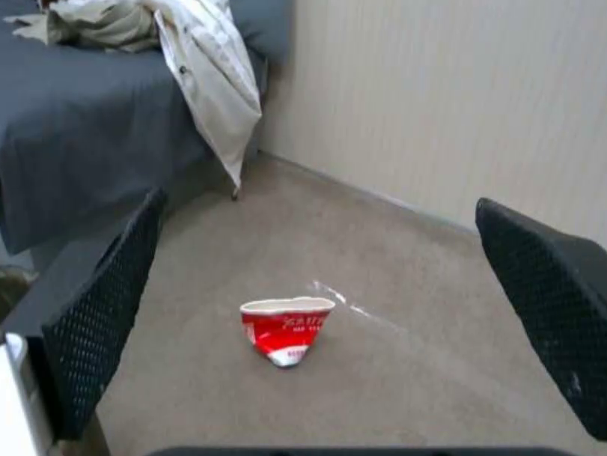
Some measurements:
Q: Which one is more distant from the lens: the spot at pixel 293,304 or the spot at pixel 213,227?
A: the spot at pixel 213,227
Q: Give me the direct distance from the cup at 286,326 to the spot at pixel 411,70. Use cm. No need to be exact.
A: 65 cm
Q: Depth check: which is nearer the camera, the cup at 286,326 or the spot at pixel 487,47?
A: the cup at 286,326
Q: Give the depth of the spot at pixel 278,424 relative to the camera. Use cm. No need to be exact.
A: 55 cm
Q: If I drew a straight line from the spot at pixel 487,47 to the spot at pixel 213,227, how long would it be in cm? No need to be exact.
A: 74 cm
